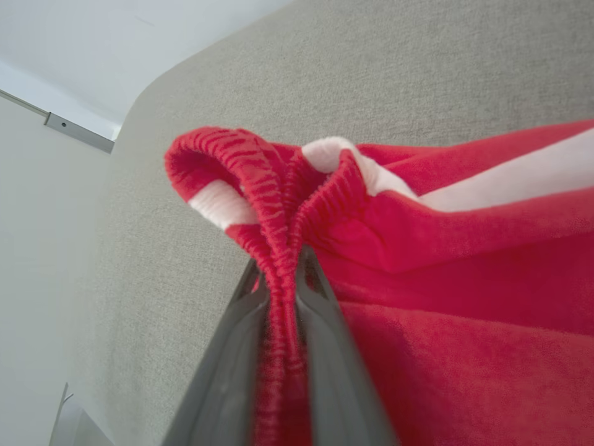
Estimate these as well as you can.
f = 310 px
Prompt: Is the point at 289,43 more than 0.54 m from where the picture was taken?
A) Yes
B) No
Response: B)

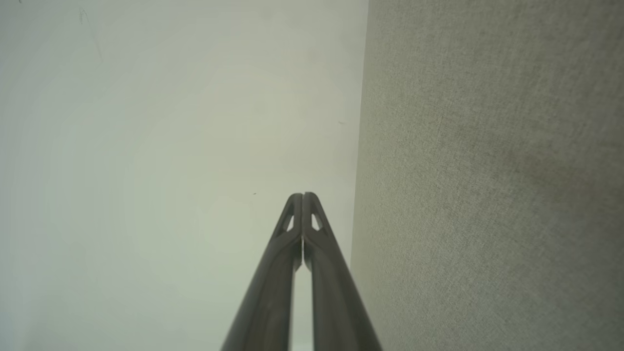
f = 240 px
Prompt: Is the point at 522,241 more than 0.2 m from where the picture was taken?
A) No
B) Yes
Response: A)

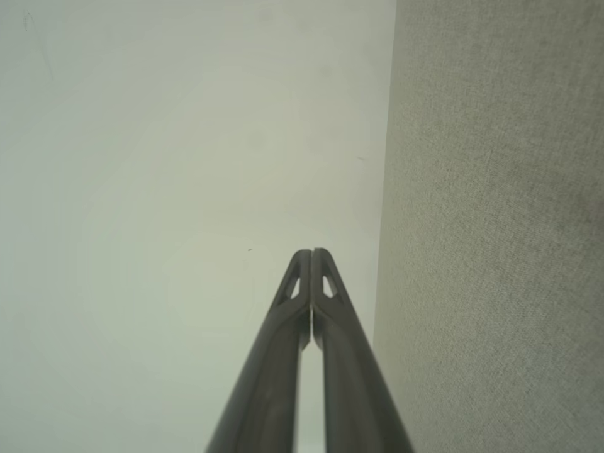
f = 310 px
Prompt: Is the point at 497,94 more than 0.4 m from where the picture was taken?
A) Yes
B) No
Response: B)

